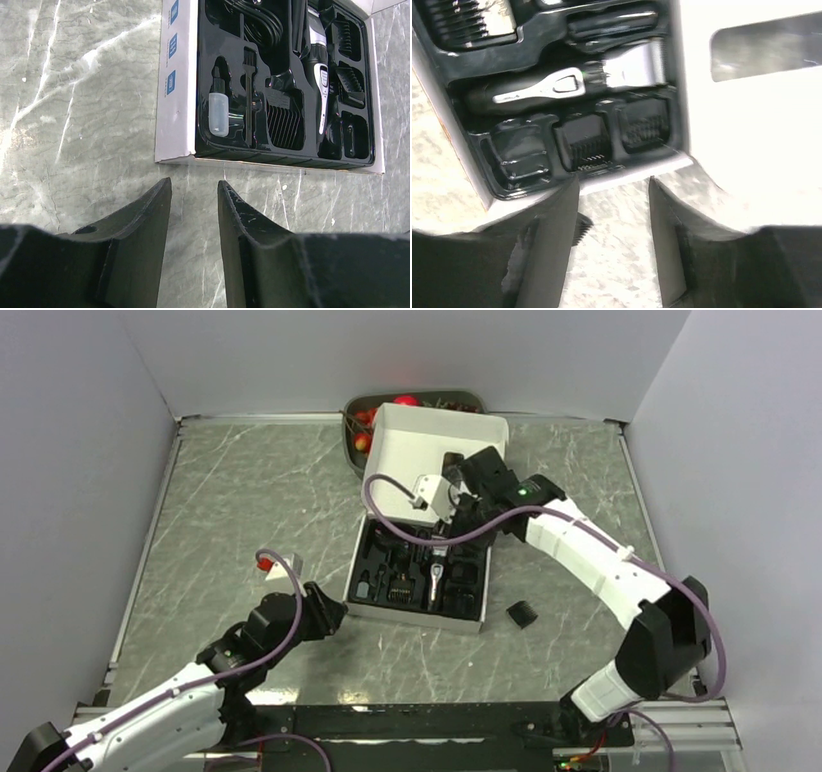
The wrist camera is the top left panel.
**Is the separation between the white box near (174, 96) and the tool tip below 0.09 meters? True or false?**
True

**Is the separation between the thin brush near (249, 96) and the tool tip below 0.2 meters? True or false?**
True

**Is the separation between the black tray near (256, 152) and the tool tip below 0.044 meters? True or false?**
False

